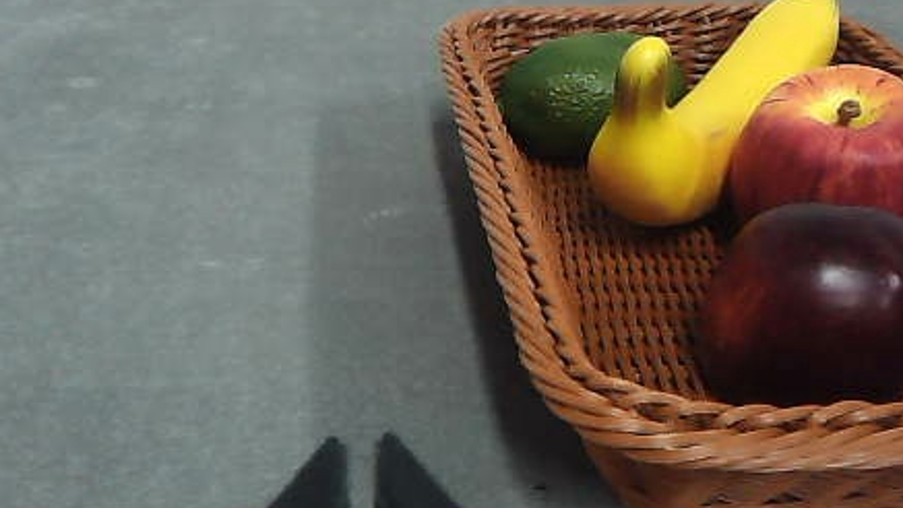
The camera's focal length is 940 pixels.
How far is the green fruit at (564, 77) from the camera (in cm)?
41.1
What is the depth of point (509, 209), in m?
0.294
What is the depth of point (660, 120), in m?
0.316
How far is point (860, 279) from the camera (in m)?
0.255
